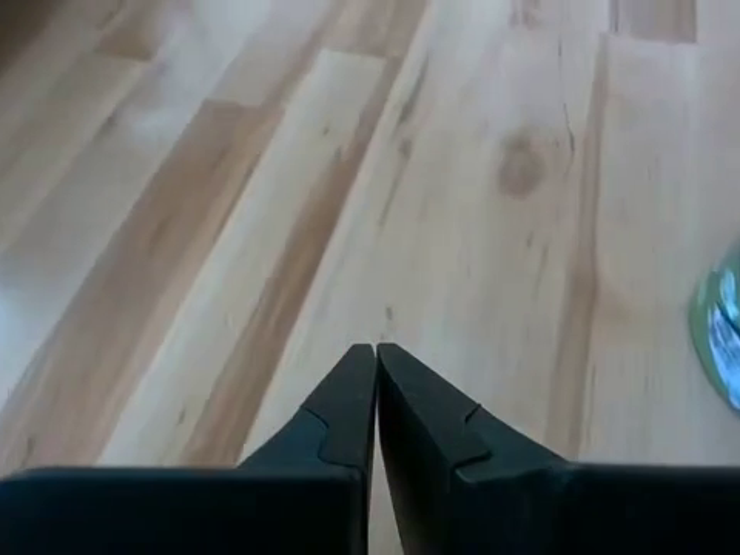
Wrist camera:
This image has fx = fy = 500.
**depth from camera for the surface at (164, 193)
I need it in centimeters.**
21.0 centimeters.

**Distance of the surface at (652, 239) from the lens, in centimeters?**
19.3 centimeters.

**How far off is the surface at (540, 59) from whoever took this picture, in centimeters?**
24.8 centimeters.

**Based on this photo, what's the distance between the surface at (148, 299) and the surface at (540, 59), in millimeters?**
212 millimeters.

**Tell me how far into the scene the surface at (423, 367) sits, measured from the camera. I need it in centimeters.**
9.2 centimeters.

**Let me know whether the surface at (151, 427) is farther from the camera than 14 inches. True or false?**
False.

